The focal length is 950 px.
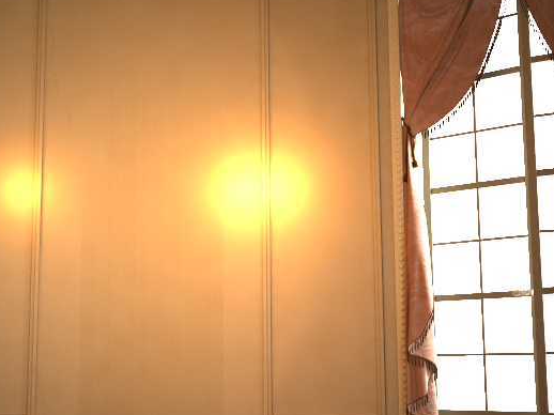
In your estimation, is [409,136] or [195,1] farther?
[195,1]

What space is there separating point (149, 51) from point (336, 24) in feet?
3.79

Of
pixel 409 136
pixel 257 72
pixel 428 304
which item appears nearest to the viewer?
pixel 428 304

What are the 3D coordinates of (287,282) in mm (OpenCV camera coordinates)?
(57, 438, 5509)

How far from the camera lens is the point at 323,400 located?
534cm

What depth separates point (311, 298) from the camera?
5.46m

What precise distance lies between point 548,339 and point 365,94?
171 cm

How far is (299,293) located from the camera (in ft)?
18.0

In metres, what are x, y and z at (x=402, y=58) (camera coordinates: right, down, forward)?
(0.71, -0.85, 5.50)

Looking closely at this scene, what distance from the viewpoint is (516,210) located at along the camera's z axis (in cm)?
526

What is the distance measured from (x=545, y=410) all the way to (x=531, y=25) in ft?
6.62

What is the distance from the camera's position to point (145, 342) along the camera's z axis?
553 centimetres

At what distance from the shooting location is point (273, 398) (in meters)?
5.41

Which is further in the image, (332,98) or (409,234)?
(332,98)

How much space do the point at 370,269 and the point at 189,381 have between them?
123 cm

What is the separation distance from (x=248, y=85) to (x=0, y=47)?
5.00ft

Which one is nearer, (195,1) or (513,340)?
(513,340)

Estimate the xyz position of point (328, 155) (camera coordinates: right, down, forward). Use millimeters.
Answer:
(299, -301, 5570)

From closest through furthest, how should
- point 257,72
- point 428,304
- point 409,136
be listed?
1. point 428,304
2. point 409,136
3. point 257,72

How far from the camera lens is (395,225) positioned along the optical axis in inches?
211

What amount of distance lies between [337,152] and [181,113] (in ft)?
3.25

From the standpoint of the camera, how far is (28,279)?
5.50 metres

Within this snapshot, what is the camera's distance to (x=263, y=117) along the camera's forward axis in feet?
18.7
